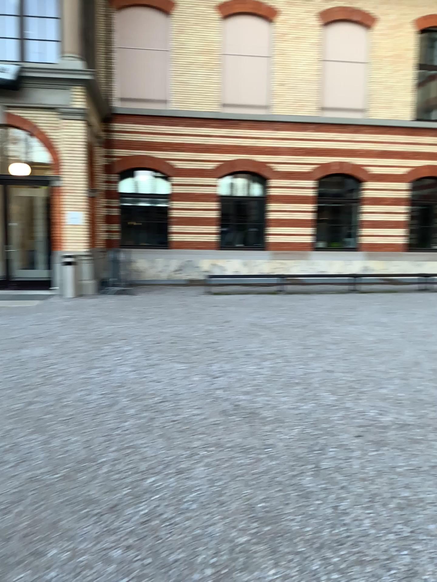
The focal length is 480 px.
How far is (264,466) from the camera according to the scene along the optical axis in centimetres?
323

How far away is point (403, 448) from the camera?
3527 millimetres

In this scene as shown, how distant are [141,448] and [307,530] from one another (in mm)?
1400

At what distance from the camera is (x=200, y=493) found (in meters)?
2.88

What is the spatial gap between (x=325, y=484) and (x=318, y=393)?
5.53 ft

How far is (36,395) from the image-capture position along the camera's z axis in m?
4.49

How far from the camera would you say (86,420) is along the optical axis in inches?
156

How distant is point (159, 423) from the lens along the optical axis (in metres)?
3.94

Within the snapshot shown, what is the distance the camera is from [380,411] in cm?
420

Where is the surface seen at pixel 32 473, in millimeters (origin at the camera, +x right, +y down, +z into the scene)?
(-1208, 1226, 3127)

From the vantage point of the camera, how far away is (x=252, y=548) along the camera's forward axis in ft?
7.87

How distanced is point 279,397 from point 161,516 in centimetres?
211

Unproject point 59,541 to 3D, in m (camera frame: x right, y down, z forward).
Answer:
(-0.80, 1.30, 2.44)

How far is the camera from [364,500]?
2.83 metres

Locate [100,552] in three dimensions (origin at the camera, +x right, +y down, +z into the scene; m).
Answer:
(-0.58, 1.31, 2.36)
